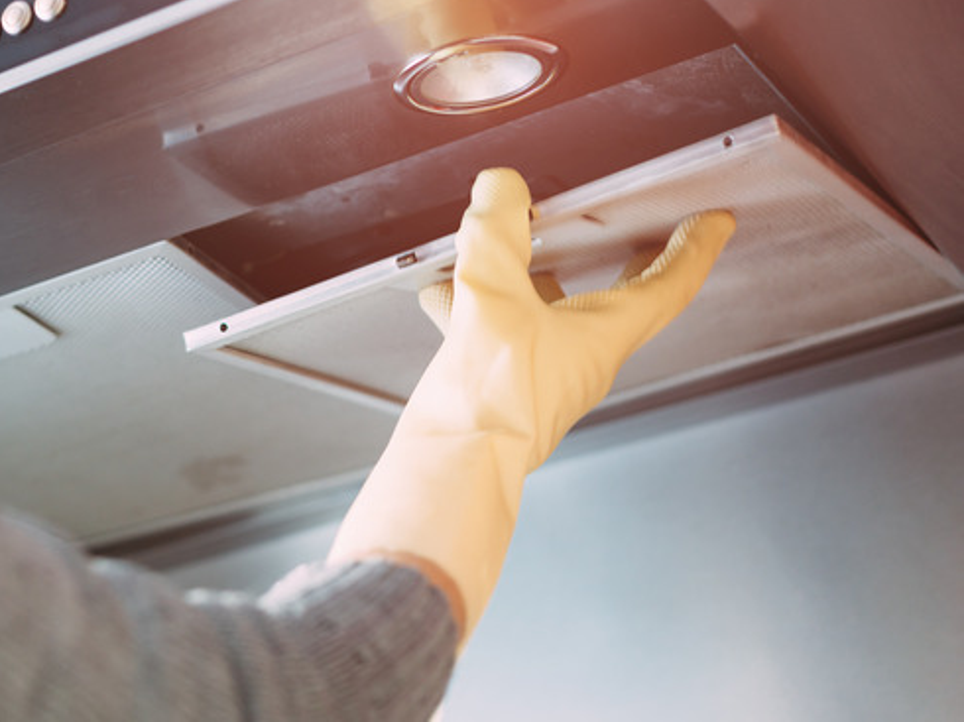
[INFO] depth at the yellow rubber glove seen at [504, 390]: 89.3 cm
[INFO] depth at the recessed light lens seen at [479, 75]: 91.0 cm
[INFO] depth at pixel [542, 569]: 128.4 cm
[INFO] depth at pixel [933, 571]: 113.7 cm
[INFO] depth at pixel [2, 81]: 90.1 cm
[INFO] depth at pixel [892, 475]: 116.6 cm
